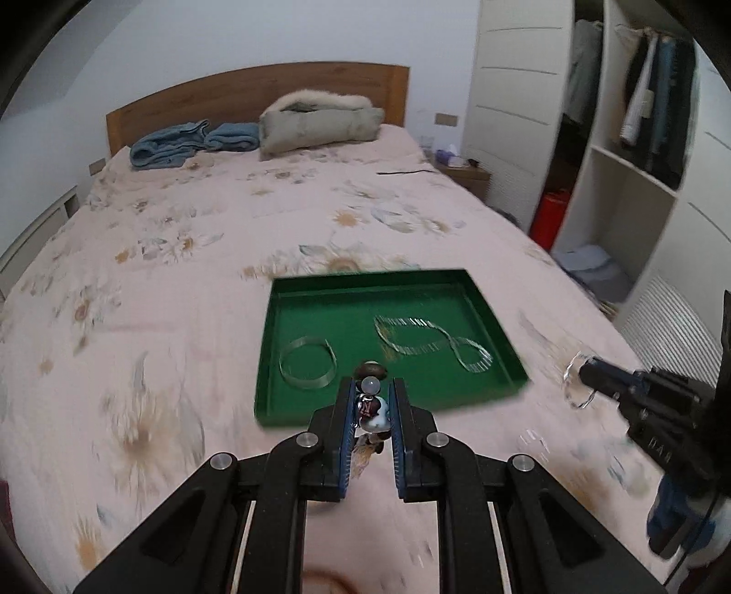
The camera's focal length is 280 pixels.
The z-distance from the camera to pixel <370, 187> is 77.5 cm.
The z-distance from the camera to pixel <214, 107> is 105.0 cm.
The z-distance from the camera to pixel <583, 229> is 113.3 cm.
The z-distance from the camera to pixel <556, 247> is 120.0 cm.
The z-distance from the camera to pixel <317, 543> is 18.0 cm.
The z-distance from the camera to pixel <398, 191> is 75.9 cm.
